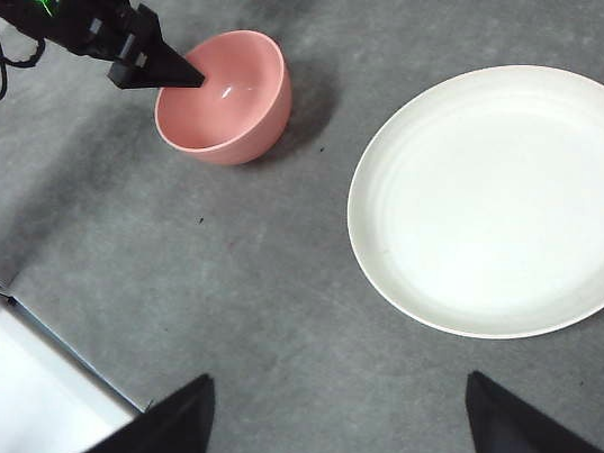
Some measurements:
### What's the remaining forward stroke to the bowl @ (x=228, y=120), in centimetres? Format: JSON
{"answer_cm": 38.3}

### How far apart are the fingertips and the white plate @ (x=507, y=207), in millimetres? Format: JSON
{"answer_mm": 265}

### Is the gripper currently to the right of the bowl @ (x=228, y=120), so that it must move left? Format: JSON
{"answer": true}

